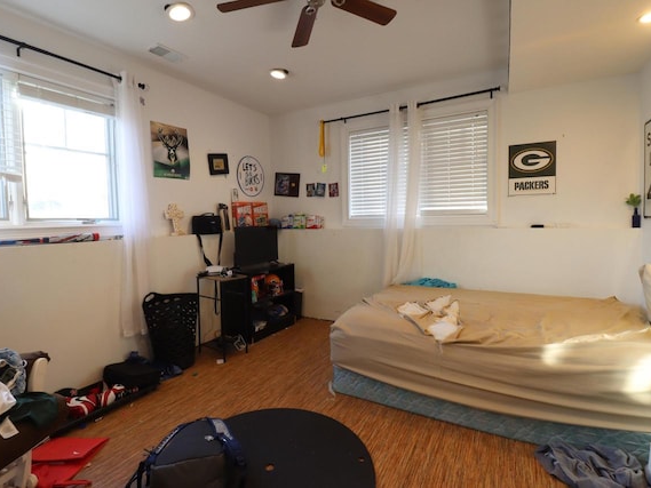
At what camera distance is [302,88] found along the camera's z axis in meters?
3.44

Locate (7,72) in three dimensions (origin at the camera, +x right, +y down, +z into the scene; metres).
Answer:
(-2.05, -1.11, 2.08)

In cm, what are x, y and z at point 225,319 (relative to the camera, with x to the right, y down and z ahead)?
(-103, 78, 339)

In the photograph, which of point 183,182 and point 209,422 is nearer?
point 209,422

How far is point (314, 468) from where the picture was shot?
142 cm

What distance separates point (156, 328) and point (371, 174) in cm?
265

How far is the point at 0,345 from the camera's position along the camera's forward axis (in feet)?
6.45

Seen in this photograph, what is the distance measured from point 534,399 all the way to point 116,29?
350 cm

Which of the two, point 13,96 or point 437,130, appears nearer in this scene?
point 13,96

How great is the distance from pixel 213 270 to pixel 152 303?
2.04 feet

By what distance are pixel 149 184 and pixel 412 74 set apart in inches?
103

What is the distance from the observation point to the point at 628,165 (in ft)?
9.12

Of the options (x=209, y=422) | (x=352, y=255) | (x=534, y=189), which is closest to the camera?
(x=209, y=422)

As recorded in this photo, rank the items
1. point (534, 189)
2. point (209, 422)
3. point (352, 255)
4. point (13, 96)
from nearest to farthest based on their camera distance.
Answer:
1. point (209, 422)
2. point (13, 96)
3. point (534, 189)
4. point (352, 255)

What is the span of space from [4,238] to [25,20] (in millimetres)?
1438

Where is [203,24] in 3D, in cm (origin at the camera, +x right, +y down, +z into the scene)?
(-84, -150, 225)

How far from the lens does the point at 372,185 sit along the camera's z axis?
12.4 ft

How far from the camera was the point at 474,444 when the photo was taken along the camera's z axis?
6.10 feet

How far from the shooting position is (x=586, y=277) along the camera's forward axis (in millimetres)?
2901

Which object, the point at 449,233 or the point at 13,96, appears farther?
the point at 449,233

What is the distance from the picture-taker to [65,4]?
1997 millimetres

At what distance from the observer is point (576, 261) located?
2916mm

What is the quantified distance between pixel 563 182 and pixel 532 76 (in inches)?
37.1
